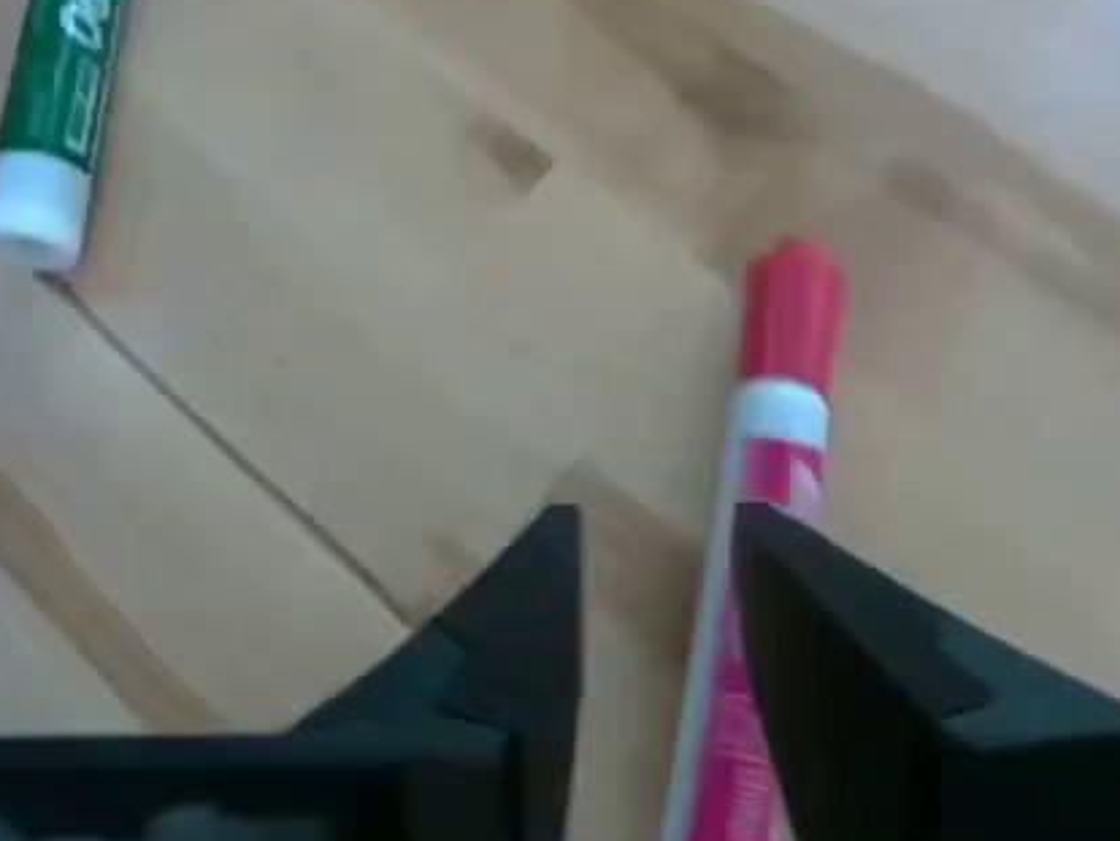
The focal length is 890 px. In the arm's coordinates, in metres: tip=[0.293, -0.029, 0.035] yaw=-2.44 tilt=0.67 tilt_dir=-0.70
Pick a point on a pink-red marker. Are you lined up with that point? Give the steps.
Pink-red marker: at (734, 753)
Where the gripper would land if lowered vertically: (687, 582)
Error right in the picture ≈ 0.006 m
Error up in the picture ≈ -0.026 m
Picture right, in the arm's axes = (cos(yaw), sin(yaw)) = (cos(-2.44), sin(-2.44)) = (-0.764, -0.645)
Picture up, in the arm's axes = (-sin(yaw), cos(yaw)) = (0.645, -0.764)
Move = error right × picture right + error up × picture up = 0.006 × (-0.764, -0.645) + (-0.026) × (0.645, -0.764) = (-0.021, 0.016) m
Target = tip + move = (0.293, -0.029) + (-0.021, 0.016) = (0.272, -0.013) m
Length of the move = √((-0.021)² + 0.016²) = 0.026 m
Lined up (within 0.02 m)? 0.026 ≥ 0.02, so no
